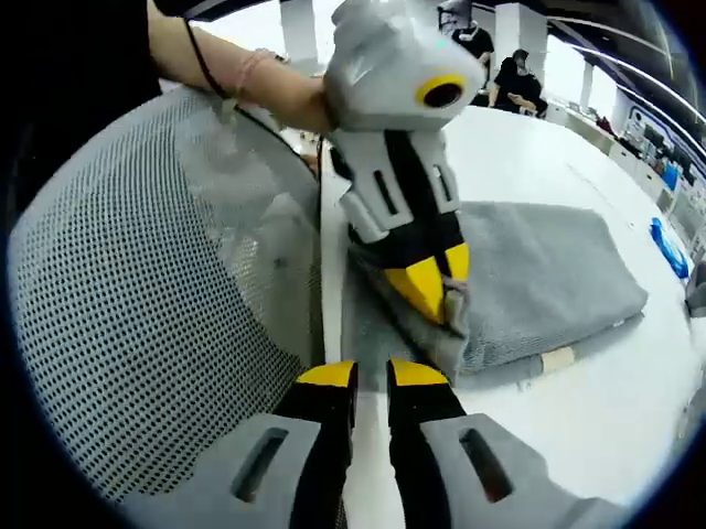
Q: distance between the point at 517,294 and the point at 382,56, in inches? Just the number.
7.5
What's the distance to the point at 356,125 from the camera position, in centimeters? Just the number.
10.9
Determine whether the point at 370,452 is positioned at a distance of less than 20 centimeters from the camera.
Yes.
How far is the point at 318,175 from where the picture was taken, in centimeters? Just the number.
31.3
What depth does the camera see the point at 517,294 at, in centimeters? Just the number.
16.2
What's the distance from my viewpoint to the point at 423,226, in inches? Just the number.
5.4
